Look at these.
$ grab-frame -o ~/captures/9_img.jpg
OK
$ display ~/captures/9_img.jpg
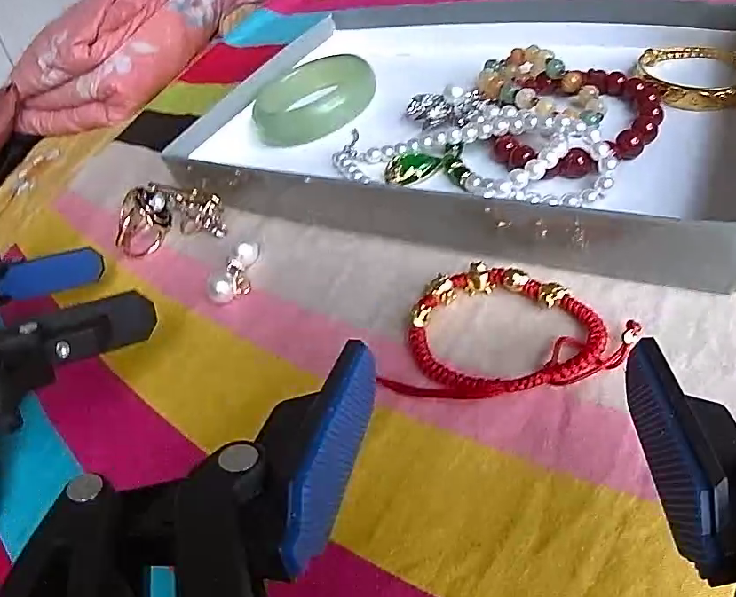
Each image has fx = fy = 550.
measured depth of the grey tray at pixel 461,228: 19cm
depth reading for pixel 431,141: 24cm
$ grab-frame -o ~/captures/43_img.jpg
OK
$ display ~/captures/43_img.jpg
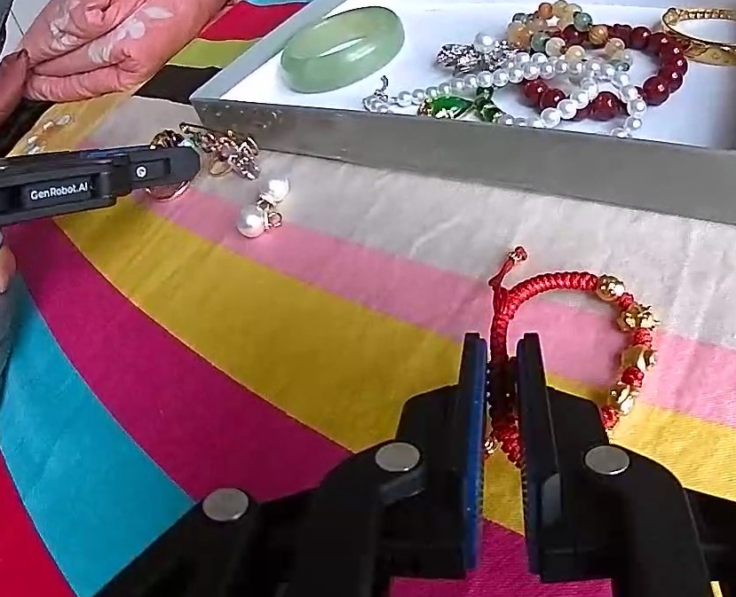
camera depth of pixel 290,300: 21cm
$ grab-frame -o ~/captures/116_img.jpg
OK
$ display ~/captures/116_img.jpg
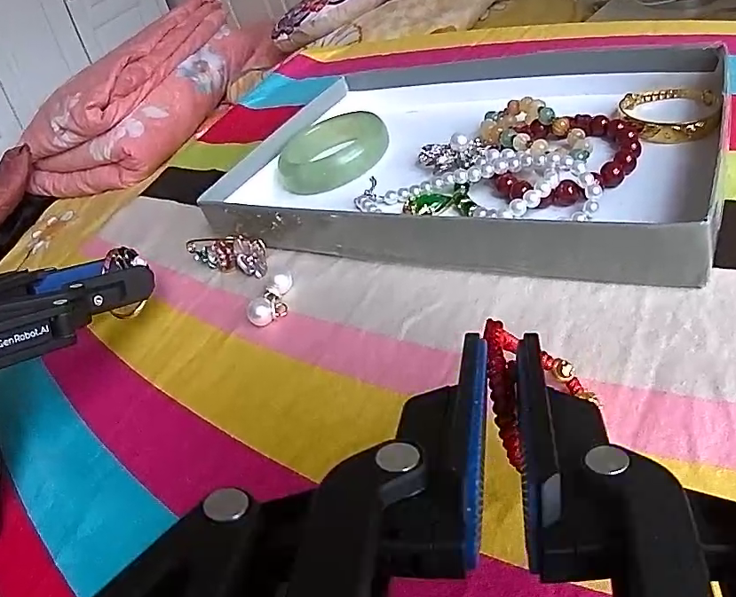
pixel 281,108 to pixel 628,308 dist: 43cm
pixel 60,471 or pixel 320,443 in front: pixel 320,443
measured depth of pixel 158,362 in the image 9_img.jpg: 23cm
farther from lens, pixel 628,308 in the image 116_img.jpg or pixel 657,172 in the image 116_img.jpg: pixel 657,172 in the image 116_img.jpg
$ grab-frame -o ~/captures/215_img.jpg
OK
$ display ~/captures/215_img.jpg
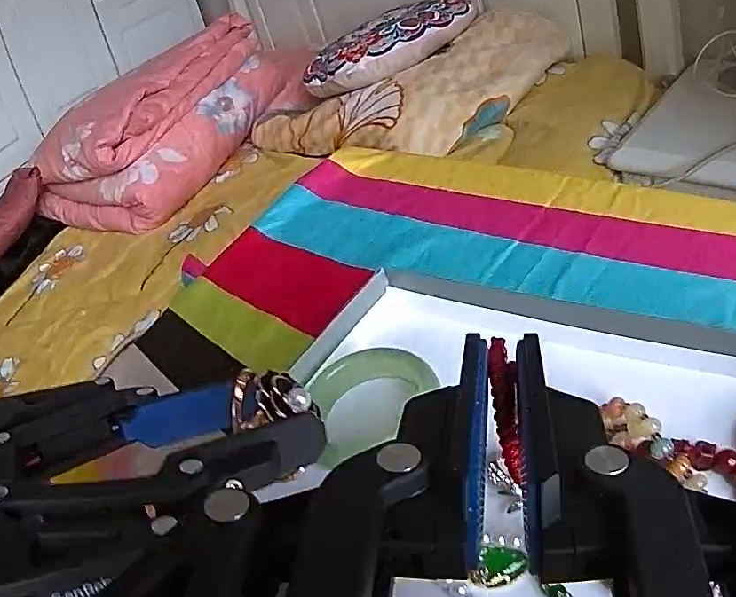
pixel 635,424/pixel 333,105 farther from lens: pixel 333,105
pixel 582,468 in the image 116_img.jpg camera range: 7cm
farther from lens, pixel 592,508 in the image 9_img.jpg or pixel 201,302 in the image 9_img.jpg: pixel 201,302 in the image 9_img.jpg
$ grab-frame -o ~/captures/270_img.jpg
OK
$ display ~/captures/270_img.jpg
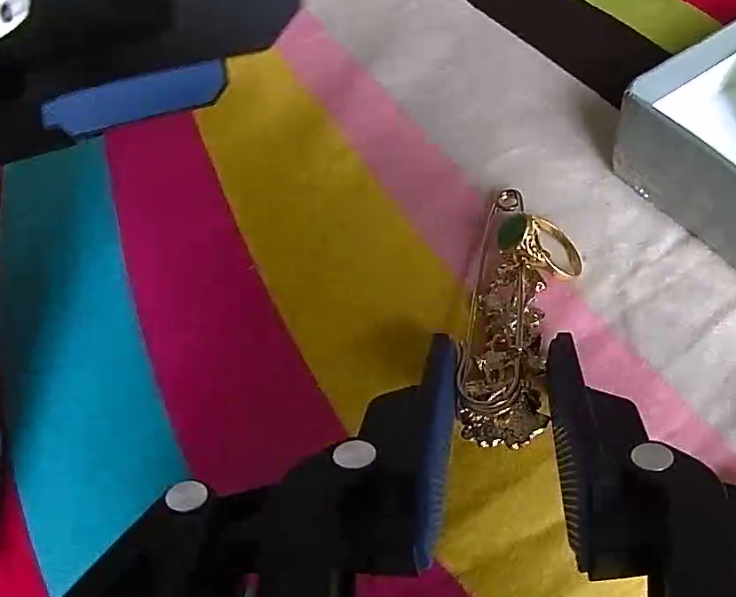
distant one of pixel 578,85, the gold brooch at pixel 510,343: pixel 578,85
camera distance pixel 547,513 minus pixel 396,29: -10cm
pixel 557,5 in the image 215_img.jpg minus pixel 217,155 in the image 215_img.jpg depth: -21cm
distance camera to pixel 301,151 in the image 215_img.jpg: 106cm
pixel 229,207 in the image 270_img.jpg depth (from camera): 18cm
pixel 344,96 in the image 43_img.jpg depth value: 29cm
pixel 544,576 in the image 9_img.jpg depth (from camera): 12cm
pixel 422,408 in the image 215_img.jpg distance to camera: 10cm
